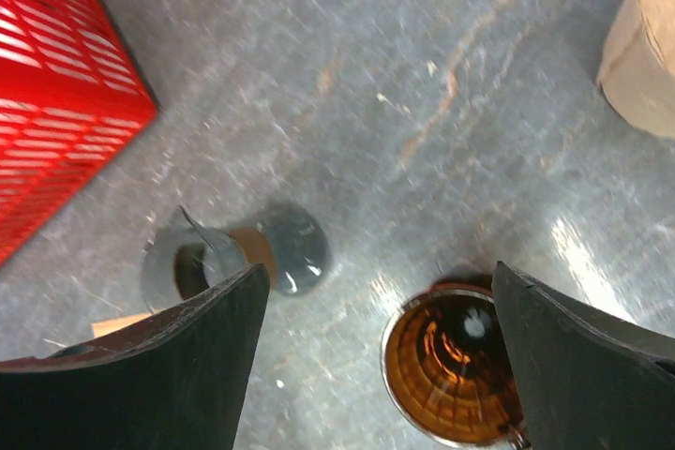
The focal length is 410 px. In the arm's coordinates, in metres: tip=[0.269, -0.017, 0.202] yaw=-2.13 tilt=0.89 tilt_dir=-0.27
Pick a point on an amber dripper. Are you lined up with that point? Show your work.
Amber dripper: pixel (448, 375)
Spot straight below the gripper: (459, 236)
Error right in the image ≈ -0.003 m
Error up in the image ≈ -0.103 m
Image right, in the arm's axes = (cos(yaw), sin(yaw)) = (cos(-2.13), sin(-2.13)) = (-0.531, -0.848)
Image up, in the arm's axes = (-sin(yaw), cos(yaw)) = (0.848, -0.531)
Move = error right × image right + error up × image up = -0.003 × (-0.531, -0.848) + (-0.103) × (0.848, -0.531) = (-0.086, 0.057) m
Goal = tip + move = (0.269, -0.017) + (-0.086, 0.057) = (0.183, 0.040) m
Distance to move = √((-0.086)² + 0.057²) = 0.103 m
Lined up (within 0.02 m)? 0.103 ≥ 0.02, so no
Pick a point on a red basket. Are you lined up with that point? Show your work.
Red basket: pixel (69, 102)
Spot straight below the gripper: (459, 236)
Error right in the image ≈ -0.298 m
Error up in the image ≈ 0.110 m
Image right, in the arm's axes = (cos(yaw), sin(yaw)) = (cos(-2.13), sin(-2.13)) = (-0.531, -0.848)
Image up, in the arm's axes = (-sin(yaw), cos(yaw)) = (0.848, -0.531)
Move = error right × image right + error up × image up = -0.298 × (-0.531, -0.848) + 0.110 × (0.848, -0.531) = (0.252, 0.194) m
Goal = tip + move = (0.269, -0.017) + (0.252, 0.194) = (0.521, 0.177) m
Distance to move = √(0.252² + 0.194²) = 0.318 m
Lined up (within 0.02 m)? 0.318 ≥ 0.02, so no
